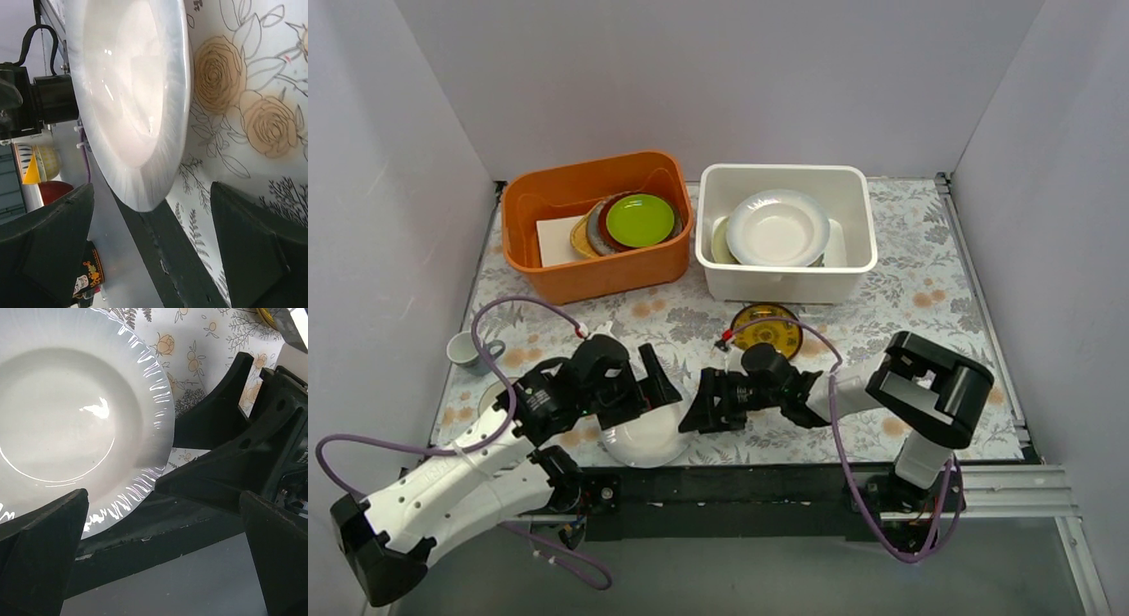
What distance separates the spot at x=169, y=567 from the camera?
378 mm
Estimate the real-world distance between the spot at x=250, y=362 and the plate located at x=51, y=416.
178 mm
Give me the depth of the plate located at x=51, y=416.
214 mm
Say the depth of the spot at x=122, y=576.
333 mm
